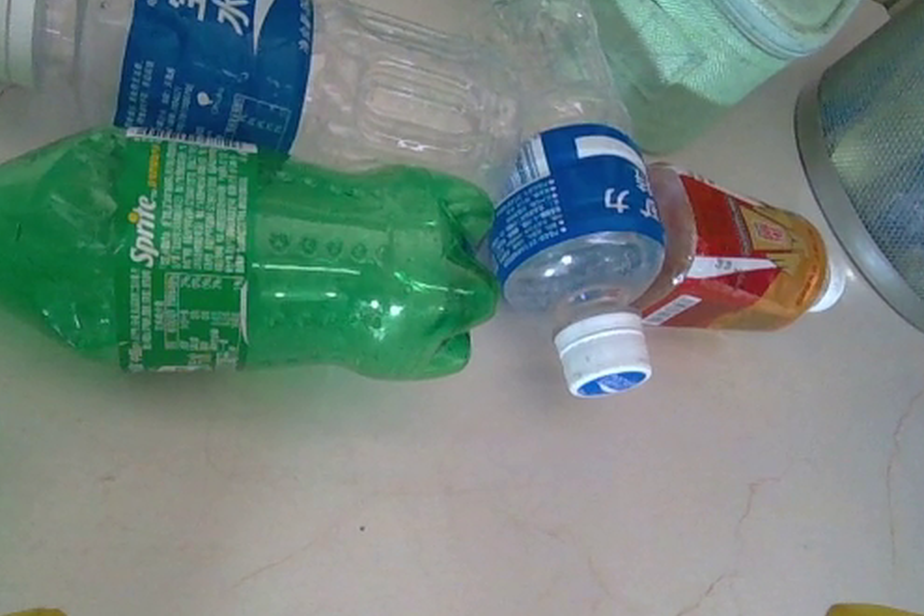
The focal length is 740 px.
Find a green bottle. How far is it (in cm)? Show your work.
Position in the image: (161, 252)
Edges: (149, 368), (178, 142)
Apparent span = sqrt((178 - 149)^2 + (368 - 142)^2) = 228 px
Physical span ≈ 5.6 cm
Depth = focal length * physical span / apparent span = 740 * 5.6 / 228 = 18.2 cm
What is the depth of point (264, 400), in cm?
22.4
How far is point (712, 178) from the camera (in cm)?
40.7
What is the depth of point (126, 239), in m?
0.164
